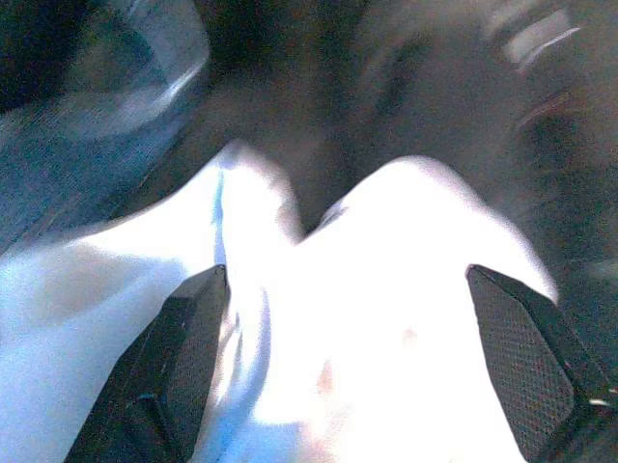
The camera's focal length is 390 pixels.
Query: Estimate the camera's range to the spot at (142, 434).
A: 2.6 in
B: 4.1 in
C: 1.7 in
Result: A: 2.6 in
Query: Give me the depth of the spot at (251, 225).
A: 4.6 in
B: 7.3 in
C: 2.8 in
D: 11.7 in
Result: A: 4.6 in
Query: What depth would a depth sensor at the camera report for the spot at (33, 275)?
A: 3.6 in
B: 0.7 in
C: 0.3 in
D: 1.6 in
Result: A: 3.6 in
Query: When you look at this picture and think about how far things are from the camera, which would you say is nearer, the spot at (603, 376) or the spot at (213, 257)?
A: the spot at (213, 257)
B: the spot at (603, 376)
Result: B: the spot at (603, 376)
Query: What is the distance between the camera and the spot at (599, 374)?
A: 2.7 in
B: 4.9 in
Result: A: 2.7 in
